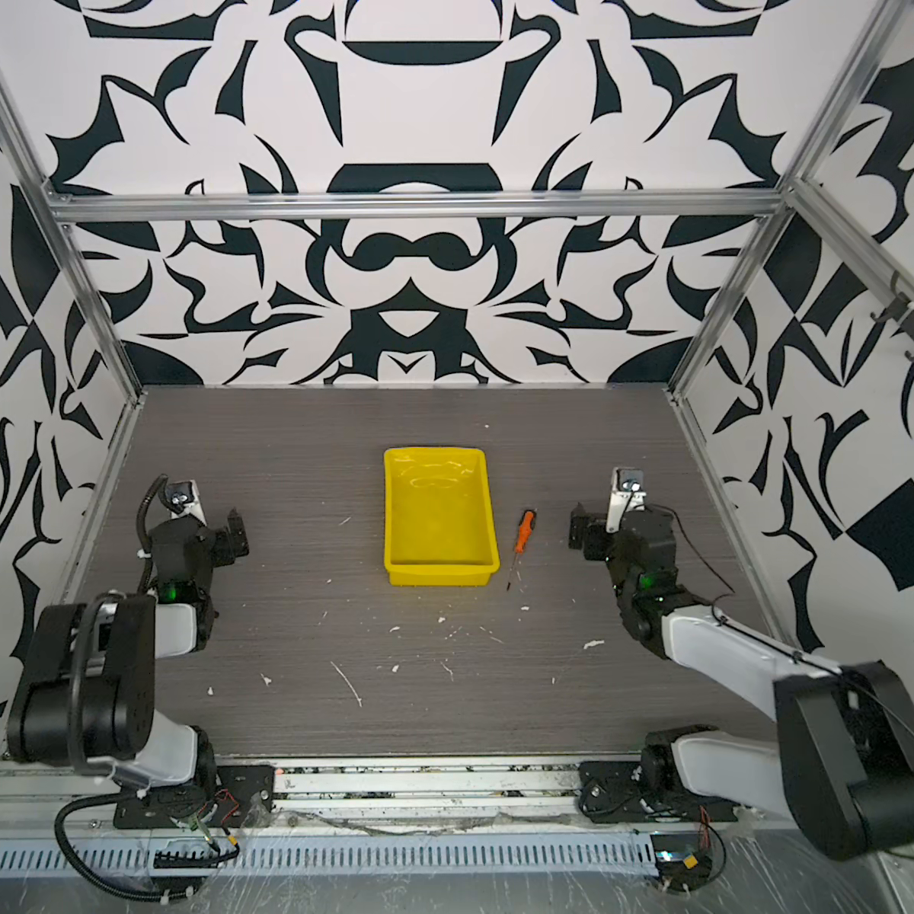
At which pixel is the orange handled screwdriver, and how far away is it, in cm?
(526, 523), 100.1 cm
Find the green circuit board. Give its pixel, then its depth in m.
(684, 858), 0.717 m
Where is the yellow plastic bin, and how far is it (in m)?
(438, 513), 1.045 m
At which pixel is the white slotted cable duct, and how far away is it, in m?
(25, 856), 0.716 m
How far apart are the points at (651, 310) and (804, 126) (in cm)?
35.7
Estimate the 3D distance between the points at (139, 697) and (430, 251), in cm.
84.5
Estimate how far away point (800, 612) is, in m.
0.925
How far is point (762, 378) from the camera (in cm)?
101.5
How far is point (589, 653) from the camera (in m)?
0.881
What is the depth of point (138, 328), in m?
1.160
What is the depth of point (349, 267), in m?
1.069
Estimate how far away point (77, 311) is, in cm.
108.4
